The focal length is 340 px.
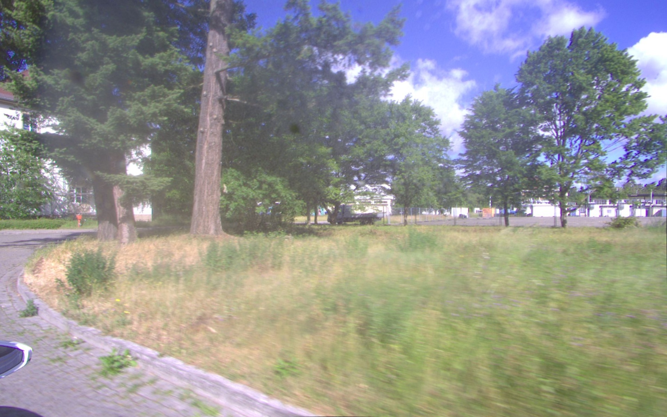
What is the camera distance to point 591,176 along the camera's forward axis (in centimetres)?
1870

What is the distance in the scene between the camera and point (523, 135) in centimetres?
2287

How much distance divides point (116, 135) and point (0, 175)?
28857 mm

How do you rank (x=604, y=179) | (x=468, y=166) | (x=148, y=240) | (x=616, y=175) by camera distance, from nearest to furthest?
(x=148, y=240) < (x=604, y=179) < (x=616, y=175) < (x=468, y=166)

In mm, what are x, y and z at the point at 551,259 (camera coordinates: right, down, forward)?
(5197, 1017, 8130)

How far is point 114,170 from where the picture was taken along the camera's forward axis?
10.5 meters

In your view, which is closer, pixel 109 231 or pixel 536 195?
pixel 109 231

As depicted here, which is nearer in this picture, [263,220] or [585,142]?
[263,220]

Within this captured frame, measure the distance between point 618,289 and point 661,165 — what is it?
20.4m

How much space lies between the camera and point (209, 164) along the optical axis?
1208 cm

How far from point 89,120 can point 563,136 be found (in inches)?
946

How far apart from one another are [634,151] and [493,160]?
7343 millimetres

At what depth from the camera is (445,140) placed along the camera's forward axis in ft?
77.5

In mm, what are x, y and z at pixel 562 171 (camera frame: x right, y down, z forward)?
(13009, -2387, 19361)

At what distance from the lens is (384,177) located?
3317 cm

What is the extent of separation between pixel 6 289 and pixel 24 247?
9072mm

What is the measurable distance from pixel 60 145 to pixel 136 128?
238 cm

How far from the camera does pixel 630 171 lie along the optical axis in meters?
19.1

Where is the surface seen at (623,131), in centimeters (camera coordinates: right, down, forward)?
(1448, -401, 1708)

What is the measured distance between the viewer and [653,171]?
18884 mm

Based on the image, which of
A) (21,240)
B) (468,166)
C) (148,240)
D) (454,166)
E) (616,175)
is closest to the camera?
(148,240)

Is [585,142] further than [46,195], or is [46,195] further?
[46,195]

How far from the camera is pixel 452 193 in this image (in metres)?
23.4
